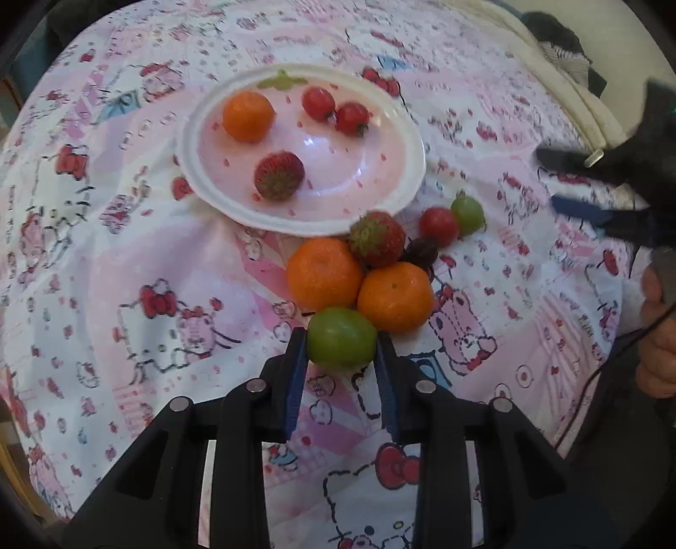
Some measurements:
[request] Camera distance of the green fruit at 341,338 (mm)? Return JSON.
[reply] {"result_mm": 106}
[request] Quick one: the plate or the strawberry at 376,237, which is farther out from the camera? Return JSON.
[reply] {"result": "plate"}
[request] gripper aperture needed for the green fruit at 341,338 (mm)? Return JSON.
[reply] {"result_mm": 30}
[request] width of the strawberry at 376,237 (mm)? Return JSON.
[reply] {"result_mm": 30}
